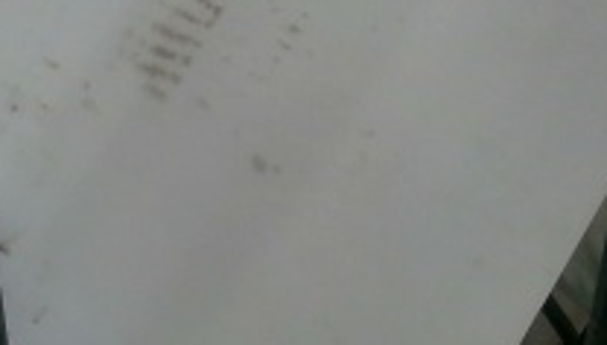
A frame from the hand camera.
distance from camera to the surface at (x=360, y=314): 33.2 cm
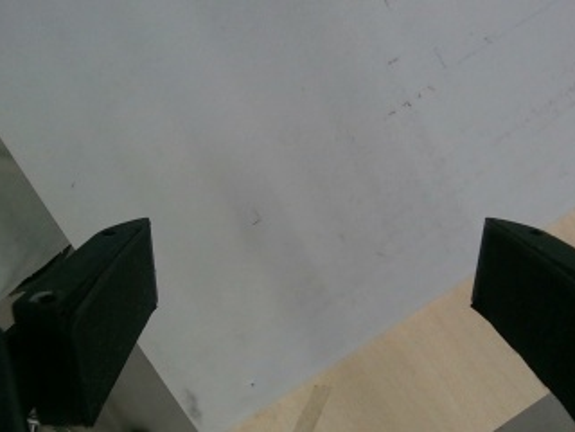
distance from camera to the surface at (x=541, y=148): 25.4 cm
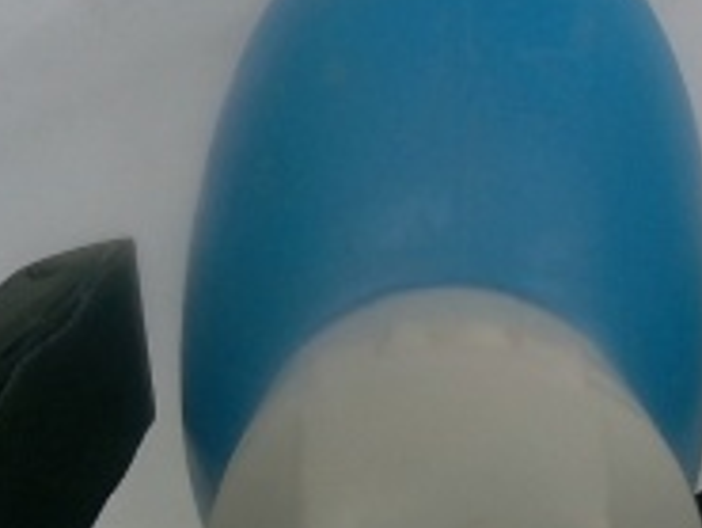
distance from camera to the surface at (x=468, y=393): 5.1 cm
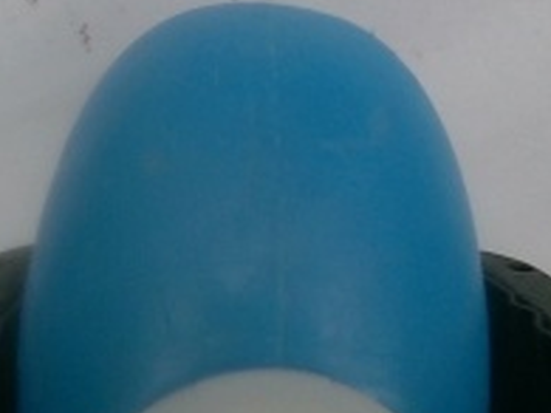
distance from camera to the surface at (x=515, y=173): 23.5 cm
